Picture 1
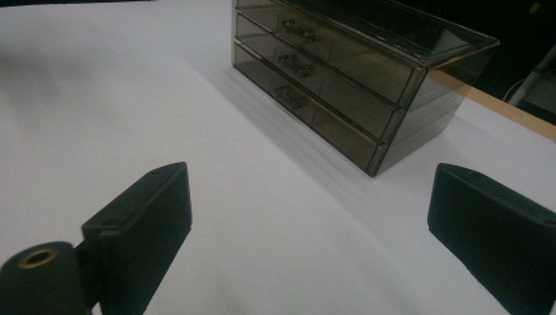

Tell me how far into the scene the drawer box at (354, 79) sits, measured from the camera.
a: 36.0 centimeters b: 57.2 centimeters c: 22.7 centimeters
c
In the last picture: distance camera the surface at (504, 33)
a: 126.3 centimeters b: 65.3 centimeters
a
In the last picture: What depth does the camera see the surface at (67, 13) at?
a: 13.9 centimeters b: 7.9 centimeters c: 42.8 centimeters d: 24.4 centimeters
c
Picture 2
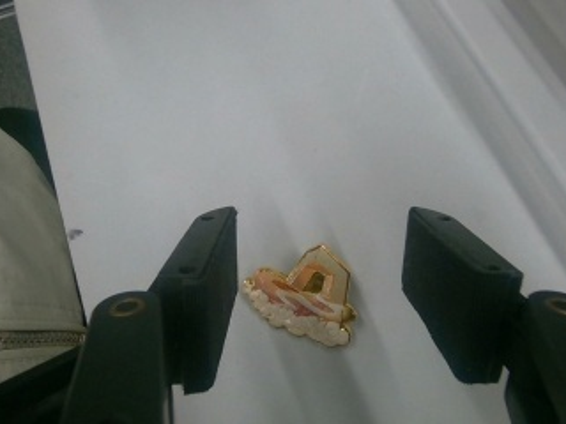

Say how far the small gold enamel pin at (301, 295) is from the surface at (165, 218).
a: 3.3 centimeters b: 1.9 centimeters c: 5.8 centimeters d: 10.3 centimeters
c
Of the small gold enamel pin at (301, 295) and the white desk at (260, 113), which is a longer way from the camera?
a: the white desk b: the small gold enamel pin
a
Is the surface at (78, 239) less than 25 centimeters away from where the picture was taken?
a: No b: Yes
b
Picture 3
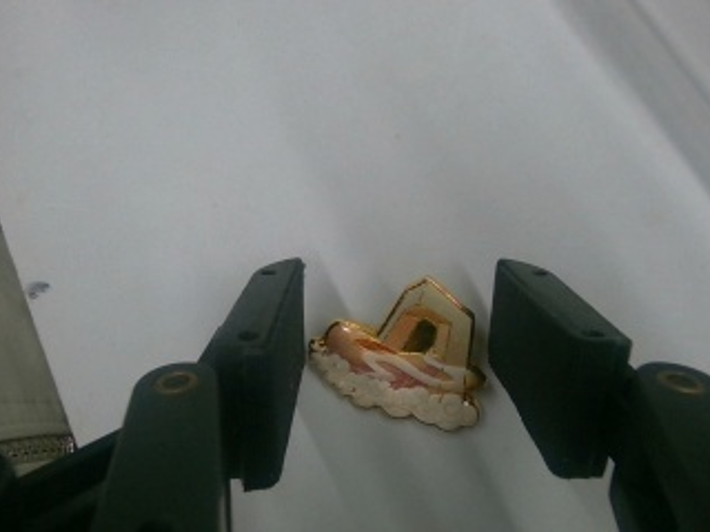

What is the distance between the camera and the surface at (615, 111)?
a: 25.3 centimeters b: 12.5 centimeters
b
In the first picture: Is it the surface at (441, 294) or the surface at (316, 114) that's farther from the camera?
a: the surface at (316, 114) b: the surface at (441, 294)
a
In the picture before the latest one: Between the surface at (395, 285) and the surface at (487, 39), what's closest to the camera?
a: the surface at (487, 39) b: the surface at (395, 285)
b
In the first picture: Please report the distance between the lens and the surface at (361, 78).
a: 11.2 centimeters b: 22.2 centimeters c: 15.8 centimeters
b
